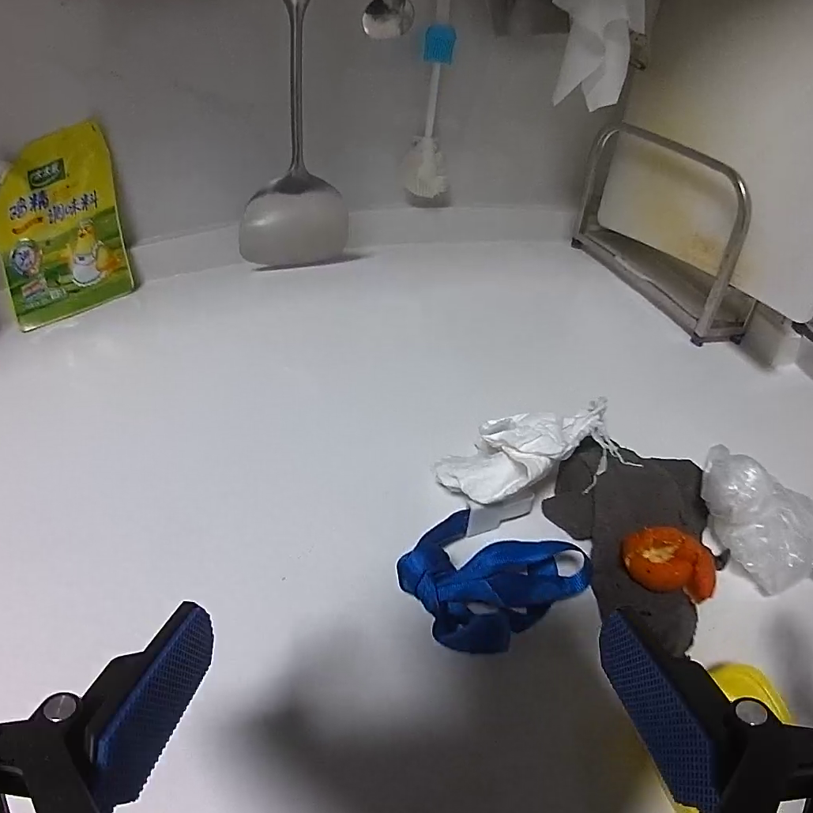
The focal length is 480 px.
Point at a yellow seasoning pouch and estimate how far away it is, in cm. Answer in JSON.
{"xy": [60, 228], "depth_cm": 30.9}
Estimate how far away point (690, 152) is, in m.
0.308
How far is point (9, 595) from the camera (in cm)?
17.8
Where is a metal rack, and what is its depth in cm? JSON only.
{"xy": [744, 213], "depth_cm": 28.2}
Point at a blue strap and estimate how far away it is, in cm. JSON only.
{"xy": [487, 584], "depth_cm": 17.9}
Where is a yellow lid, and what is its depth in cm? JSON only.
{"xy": [748, 687], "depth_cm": 16.2}
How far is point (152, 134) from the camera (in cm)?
30.3
